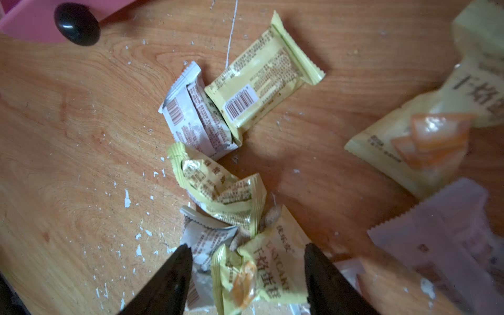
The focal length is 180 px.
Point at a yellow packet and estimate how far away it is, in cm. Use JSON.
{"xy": [273, 67], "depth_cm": 12.6}
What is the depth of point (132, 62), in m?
0.21
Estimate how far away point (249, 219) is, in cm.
12.1
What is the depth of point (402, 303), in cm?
10.4
